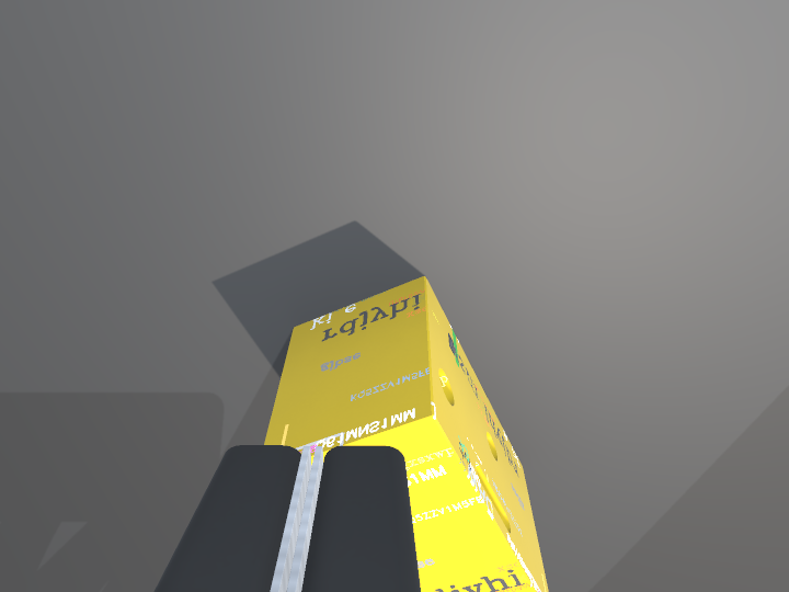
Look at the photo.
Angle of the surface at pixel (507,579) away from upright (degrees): 90
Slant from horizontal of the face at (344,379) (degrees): 90
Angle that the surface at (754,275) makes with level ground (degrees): 0
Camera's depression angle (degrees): 58
